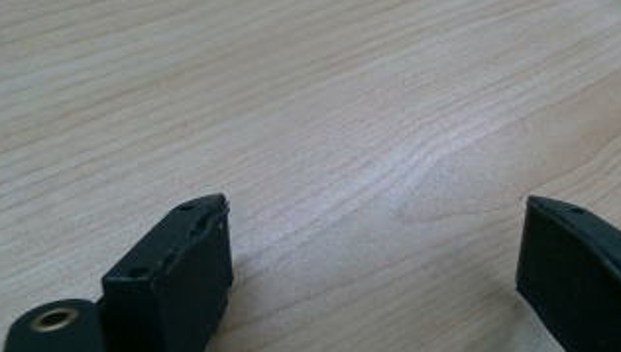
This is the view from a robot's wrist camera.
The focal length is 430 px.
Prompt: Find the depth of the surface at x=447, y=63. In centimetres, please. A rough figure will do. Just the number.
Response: 15

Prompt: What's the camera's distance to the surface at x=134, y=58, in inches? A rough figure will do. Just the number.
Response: 6

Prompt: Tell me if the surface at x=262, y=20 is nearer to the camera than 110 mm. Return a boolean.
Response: false

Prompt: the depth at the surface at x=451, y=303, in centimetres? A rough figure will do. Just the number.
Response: 10

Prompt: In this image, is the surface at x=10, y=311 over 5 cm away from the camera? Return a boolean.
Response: true

